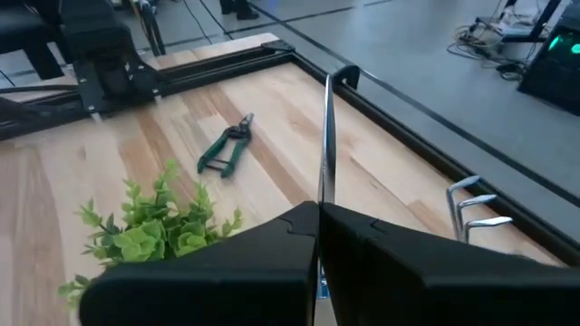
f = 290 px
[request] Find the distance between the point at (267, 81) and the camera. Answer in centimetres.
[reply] 63 cm.
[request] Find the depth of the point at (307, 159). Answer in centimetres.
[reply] 46 cm.
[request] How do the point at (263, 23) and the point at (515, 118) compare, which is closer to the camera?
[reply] The point at (515, 118).
